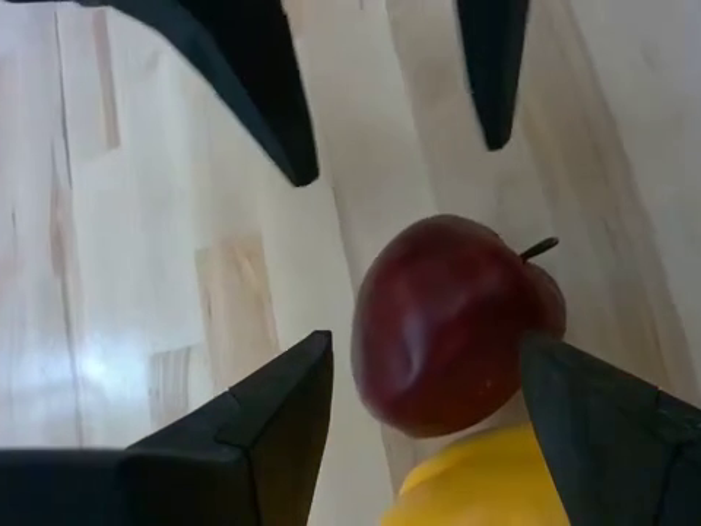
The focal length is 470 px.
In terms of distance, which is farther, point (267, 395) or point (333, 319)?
point (333, 319)

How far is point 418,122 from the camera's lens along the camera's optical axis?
8.46 inches

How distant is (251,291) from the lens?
0.24m

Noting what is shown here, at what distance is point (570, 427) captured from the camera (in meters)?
0.08

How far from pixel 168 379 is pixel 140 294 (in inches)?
2.02

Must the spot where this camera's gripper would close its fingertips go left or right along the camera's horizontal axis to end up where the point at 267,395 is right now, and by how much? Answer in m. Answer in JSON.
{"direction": "left", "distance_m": 0.031}

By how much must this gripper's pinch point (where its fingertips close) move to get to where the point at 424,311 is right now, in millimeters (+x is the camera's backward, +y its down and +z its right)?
(-31, -6, 4)

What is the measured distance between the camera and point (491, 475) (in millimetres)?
133

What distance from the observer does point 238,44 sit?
139 millimetres

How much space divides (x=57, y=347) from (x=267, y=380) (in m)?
0.27

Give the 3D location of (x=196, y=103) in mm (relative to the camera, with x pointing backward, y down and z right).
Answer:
(-273, -90, -86)

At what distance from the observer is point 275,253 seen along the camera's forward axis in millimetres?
239

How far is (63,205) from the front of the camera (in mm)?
311

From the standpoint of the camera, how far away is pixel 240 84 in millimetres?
137

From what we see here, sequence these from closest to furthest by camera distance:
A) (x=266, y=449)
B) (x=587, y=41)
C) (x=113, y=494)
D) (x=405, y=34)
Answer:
(x=113, y=494) → (x=266, y=449) → (x=587, y=41) → (x=405, y=34)

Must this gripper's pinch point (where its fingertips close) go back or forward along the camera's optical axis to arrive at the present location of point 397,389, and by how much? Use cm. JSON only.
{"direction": "forward", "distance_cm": 3.9}

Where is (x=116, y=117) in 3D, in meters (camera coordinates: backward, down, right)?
(-0.299, -0.089, -0.143)

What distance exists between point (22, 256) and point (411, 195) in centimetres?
26.6

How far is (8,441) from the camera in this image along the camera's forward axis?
30.7 centimetres

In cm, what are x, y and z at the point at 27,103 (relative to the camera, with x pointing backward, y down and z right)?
(-33.8, -10.9, -22.0)

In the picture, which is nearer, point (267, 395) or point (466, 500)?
point (267, 395)

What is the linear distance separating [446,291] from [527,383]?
4.4cm

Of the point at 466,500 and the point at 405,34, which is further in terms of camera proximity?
the point at 405,34

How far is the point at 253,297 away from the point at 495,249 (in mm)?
138

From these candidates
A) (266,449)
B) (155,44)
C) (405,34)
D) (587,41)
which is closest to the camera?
(266,449)

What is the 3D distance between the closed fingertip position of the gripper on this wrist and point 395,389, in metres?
0.04
